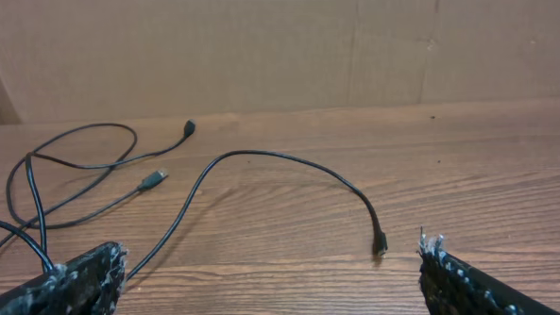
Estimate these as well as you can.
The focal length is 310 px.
Work out how far the cardboard wall at (x=276, y=40) is from the camera's viewpoint. [millimetres] Roughly is fine. Answer in JSON.
Answer:
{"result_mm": 559}
Now find how far point (x=542, y=94) is from the cardboard wall at (x=276, y=40). [millimetres] Roughly is fine. Answer in JSON.
Answer:
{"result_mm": 560}
which is deeper point (x=379, y=89) or point (x=178, y=281)
Answer in JSON.
Answer:
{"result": "point (x=379, y=89)"}
